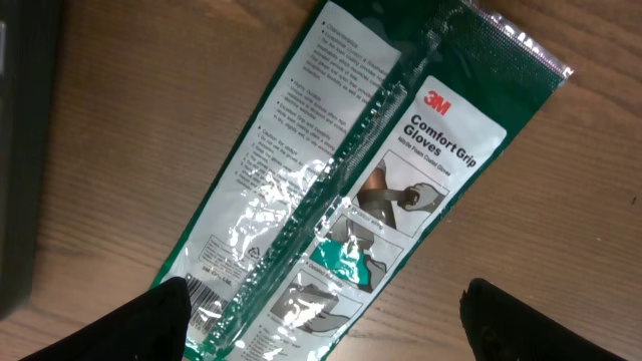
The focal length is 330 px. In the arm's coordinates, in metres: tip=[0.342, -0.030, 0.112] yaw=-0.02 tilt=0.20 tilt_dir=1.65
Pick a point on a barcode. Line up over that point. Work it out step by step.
Barcode: at (208, 304)
Going straight down, the gripper lands at: (325, 187)
Error right in the picture ≈ -0.086 m
Error up in the picture ≈ -0.095 m
Picture right, in the arm's axes = (cos(yaw), sin(yaw)) = (cos(-0.02), sin(-0.02)) = (1.000, -0.020)
Picture up, in the arm's axes = (-sin(yaw), cos(yaw)) = (0.020, 1.000)
Move = error right × picture right + error up × picture up = -0.086 × (1.000, -0.020) + (-0.095) × (0.020, 1.000) = (-0.088, -0.093) m
Goal = tip + move = (0.342, -0.030) + (-0.088, -0.093) = (0.254, -0.123) m
Length of the move = √((-0.088)² + (-0.093)²) = 0.128 m
Already lined up (within 0.02 m)? 0.128 ≥ 0.02, so no
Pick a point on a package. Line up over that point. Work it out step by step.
Package: at (413, 81)
Going straight down, the gripper lands at: (325, 187)
Error right in the picture ≈ 0.051 m
Error up in the picture ≈ 0.065 m
Picture right, in the arm's axes = (cos(yaw), sin(yaw)) = (cos(-0.02), sin(-0.02)) = (1.000, -0.020)
Picture up, in the arm's axes = (-sin(yaw), cos(yaw)) = (0.020, 1.000)
Move = error right × picture right + error up × picture up = 0.051 × (1.000, -0.020) + 0.065 × (0.020, 1.000) = (0.052, 0.064) m
Goal = tip + move = (0.342, -0.030) + (0.052, 0.064) = (0.394, 0.034) m
Length of the move = √(0.052² + 0.064²) = 0.082 m
Already lined up (within 0.02 m)? 0.082 ≥ 0.02, so no
